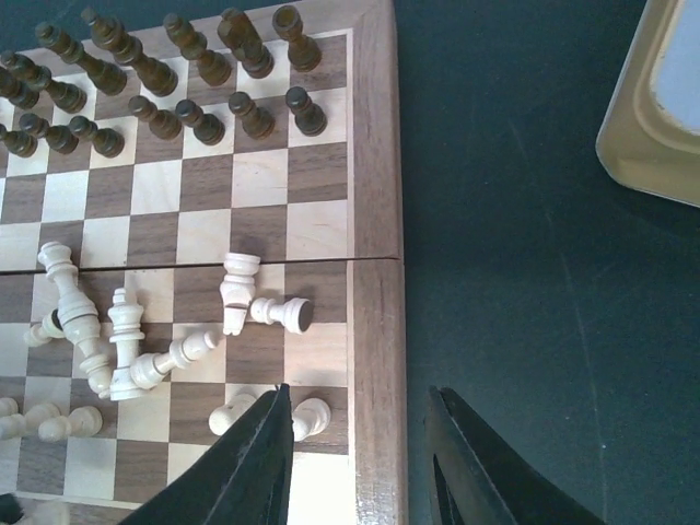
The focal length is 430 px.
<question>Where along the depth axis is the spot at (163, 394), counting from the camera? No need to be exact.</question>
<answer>21 cm.</answer>
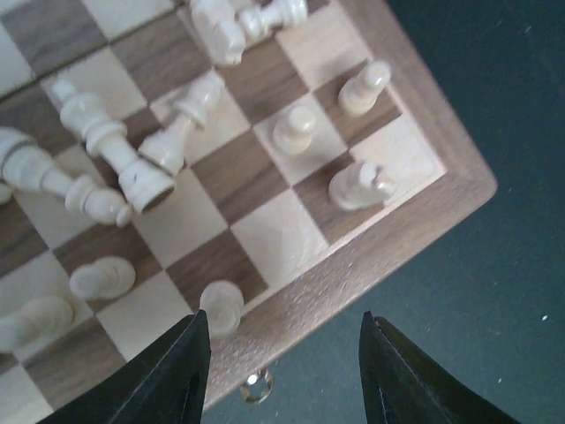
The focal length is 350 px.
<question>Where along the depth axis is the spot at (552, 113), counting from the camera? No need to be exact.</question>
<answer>20 cm.</answer>
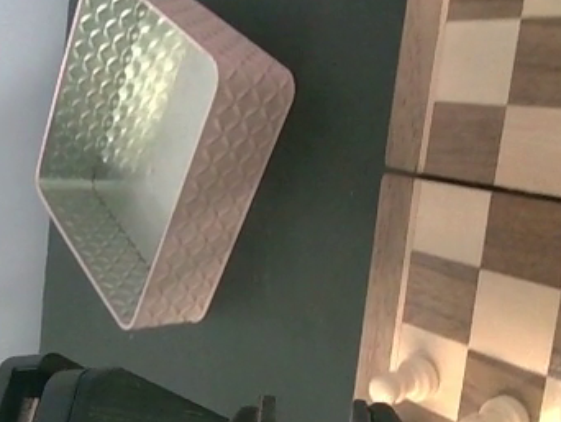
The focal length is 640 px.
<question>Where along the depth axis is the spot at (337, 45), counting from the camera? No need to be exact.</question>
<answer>32 cm.</answer>
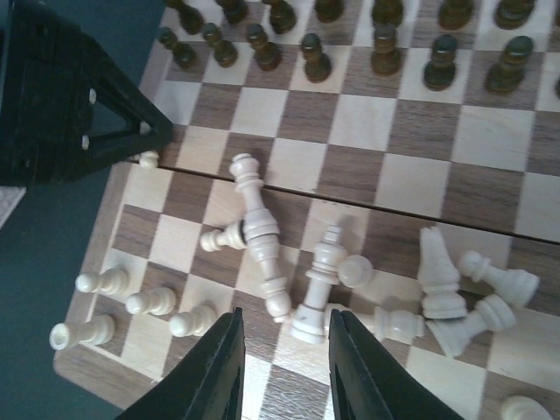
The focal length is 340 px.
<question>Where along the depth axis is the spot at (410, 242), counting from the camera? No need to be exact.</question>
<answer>16 cm.</answer>
